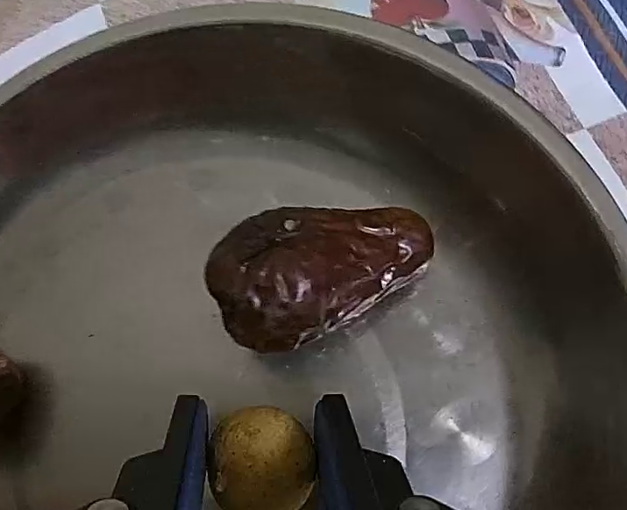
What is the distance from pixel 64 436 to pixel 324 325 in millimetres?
83

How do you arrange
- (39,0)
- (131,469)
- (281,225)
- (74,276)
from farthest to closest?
(39,0) > (74,276) > (281,225) > (131,469)

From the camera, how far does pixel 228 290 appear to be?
0.368 ft

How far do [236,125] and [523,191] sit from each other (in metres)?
0.08

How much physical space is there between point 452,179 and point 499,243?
0.068 feet

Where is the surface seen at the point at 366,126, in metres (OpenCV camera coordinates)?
(0.015, -0.035, 0.144)

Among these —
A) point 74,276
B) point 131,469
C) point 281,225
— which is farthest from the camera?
point 74,276

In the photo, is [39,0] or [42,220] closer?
[42,220]

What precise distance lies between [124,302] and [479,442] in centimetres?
10.4

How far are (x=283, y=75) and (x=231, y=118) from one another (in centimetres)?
2.1

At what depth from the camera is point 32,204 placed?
0.16 m

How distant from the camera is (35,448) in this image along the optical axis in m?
0.13

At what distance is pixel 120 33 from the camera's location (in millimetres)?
143

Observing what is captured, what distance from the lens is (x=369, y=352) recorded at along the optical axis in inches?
5.34

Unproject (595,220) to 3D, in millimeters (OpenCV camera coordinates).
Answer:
(63, -8, 108)

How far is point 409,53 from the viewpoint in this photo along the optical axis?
12.8 centimetres

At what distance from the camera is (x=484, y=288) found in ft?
0.44

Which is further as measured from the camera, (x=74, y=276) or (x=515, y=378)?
(x=74, y=276)

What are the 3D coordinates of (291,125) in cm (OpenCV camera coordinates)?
(-0.6, -3.7, 15.2)

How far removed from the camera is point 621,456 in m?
0.10

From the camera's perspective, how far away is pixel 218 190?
0.15 metres

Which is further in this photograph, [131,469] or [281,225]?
[281,225]

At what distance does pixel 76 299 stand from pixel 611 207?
0.477 feet
